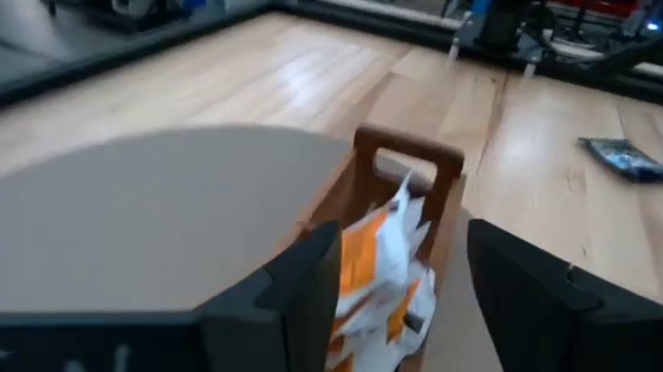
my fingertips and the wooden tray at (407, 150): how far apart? Something like 0.130 meters.
